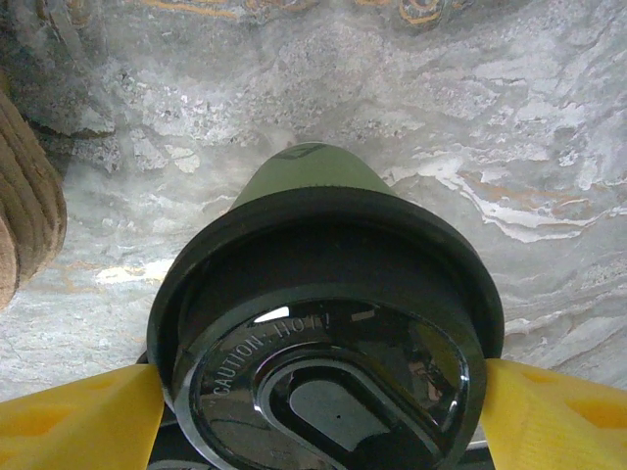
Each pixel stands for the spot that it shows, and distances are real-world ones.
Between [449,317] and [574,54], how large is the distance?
16.1 cm

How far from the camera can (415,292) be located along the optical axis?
0.073 m

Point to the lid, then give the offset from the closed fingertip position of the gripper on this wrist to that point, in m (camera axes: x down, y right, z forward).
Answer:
(323, 383), offset (-0.004, 0.001, -0.013)

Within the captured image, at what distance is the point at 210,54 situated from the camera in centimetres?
16.3

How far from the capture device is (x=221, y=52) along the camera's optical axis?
0.533ft

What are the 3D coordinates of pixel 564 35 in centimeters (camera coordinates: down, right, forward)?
(-8.7, 10.9, 16.5)

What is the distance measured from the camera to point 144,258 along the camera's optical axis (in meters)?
0.207

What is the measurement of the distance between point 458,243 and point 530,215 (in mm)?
150

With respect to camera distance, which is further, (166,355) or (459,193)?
(459,193)

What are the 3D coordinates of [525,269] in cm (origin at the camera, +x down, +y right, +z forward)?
(2.0, 12.2, 22.0)

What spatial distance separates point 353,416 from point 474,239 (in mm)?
152

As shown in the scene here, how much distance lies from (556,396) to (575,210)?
0.169 meters

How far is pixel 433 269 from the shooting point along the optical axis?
0.264 feet

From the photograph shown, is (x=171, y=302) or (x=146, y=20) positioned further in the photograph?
(x=146, y=20)

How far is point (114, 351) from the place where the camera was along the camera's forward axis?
23.6cm

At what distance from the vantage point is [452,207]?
0.655 feet

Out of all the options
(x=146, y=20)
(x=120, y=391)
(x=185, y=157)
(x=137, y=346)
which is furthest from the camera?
(x=137, y=346)

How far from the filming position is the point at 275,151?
18.3 cm
